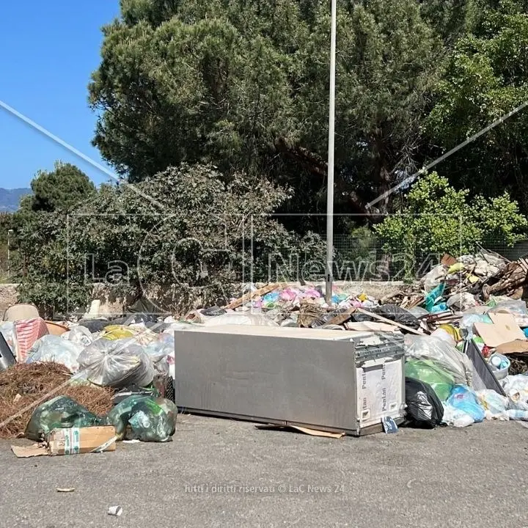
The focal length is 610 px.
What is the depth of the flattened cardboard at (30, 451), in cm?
501.6
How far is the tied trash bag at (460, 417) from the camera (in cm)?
603.1
